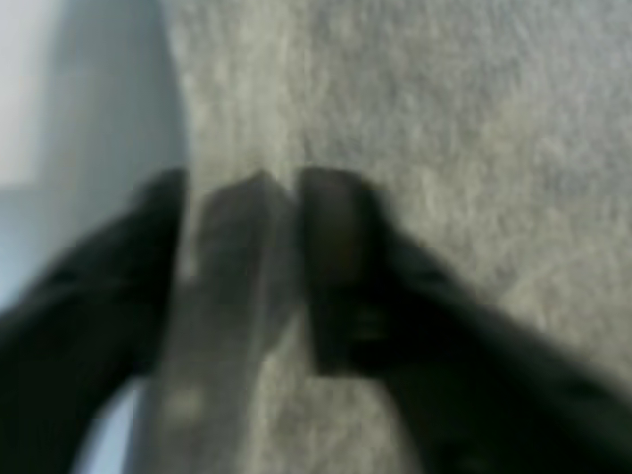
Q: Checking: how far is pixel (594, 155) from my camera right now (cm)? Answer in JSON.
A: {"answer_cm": 15.2}
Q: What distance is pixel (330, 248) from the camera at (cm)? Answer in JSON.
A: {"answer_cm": 8.7}
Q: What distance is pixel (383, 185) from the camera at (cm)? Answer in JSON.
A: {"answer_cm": 12.8}
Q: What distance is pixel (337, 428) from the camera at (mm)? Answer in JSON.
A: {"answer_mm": 115}
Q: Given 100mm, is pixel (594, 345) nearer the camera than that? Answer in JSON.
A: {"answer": false}
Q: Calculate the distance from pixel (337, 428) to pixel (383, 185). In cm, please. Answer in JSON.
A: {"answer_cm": 6.1}
